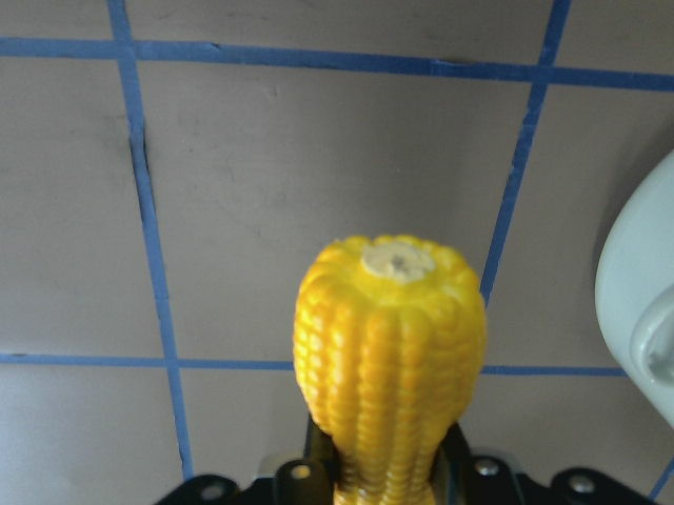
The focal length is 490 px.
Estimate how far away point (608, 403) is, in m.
0.436
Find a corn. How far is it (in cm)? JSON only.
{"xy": [390, 339], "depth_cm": 10.6}
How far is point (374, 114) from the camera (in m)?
0.295
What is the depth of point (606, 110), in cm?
29.9
